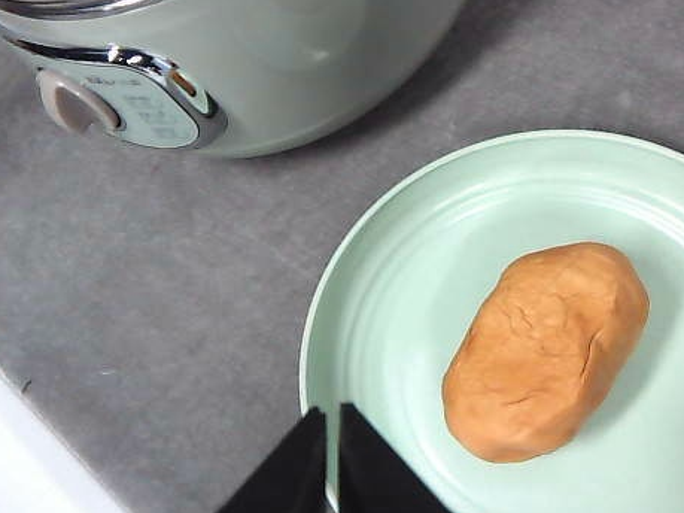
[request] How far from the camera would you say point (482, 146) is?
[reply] 298 mm
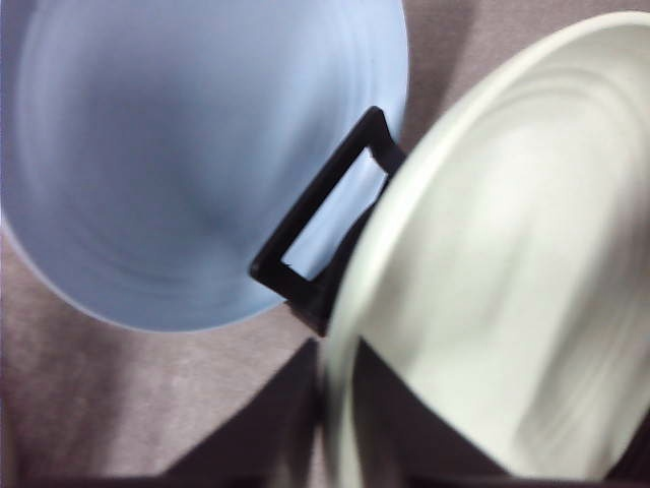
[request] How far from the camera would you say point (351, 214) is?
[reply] 272 mm
